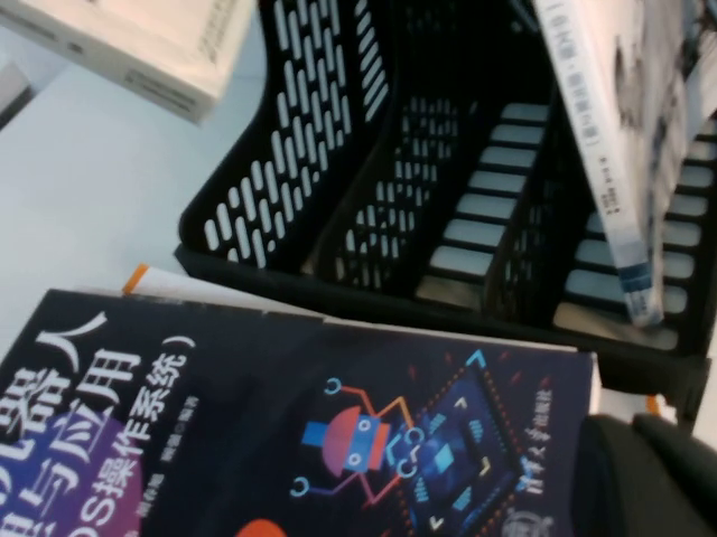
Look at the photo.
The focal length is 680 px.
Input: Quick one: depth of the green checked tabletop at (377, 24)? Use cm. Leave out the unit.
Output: Not in this picture.
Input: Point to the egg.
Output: No egg in this image.
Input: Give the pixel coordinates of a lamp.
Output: Not in this picture.
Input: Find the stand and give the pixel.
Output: (370, 168)
